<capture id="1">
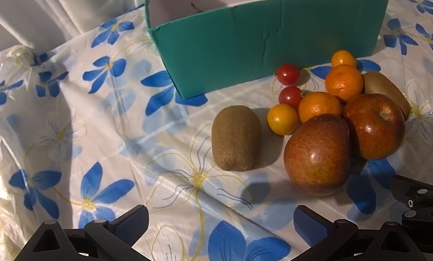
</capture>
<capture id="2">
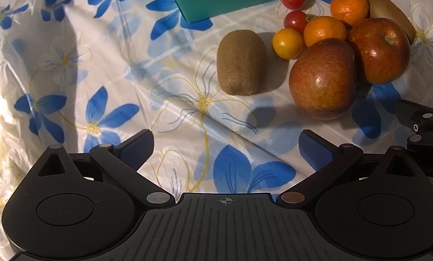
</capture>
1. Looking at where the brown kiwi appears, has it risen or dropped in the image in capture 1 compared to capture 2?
Dropped.
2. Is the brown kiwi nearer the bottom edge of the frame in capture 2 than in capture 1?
No.
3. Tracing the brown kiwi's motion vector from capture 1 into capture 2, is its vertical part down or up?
Up.
